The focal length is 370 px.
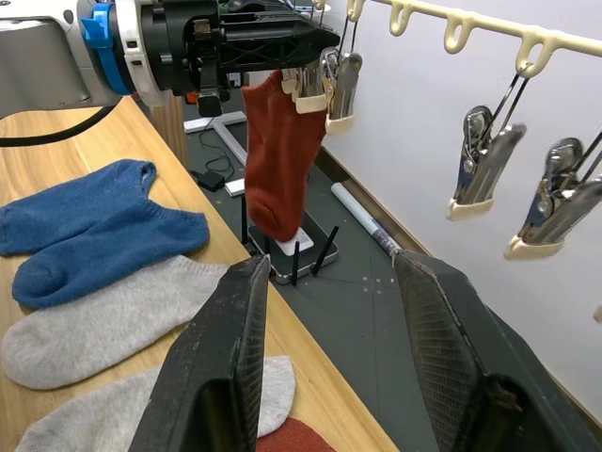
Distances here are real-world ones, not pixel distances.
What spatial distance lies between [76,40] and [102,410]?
258mm

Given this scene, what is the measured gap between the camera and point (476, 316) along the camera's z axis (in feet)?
0.217

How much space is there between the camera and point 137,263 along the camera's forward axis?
1.175 feet

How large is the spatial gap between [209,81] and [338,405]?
271 mm

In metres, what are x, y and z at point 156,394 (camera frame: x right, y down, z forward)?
(-0.023, 0.028, 0.058)

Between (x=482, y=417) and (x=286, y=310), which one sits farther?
(x=286, y=310)

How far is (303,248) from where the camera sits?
1.112m

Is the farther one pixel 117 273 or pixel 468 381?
pixel 117 273

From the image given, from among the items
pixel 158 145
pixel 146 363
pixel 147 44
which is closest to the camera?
pixel 147 44

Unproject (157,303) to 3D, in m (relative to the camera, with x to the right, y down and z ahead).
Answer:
(-0.134, 0.076, 0.339)

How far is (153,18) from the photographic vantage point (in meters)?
0.204

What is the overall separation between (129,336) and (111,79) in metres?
0.213

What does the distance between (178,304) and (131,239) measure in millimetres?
92

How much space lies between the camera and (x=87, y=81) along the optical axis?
21.7cm

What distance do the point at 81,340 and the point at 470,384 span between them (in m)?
0.343

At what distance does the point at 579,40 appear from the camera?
0.149 metres

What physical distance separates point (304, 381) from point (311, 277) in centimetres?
81.4

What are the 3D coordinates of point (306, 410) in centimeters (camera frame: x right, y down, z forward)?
(0.4, 15.7, 30.4)

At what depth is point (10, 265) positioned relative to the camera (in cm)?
36.5

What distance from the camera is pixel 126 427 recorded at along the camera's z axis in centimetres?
27.0

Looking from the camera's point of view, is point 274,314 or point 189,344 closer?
point 189,344

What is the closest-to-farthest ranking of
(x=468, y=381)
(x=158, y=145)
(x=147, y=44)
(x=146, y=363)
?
(x=468, y=381)
(x=147, y=44)
(x=146, y=363)
(x=158, y=145)

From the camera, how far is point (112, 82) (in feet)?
0.727
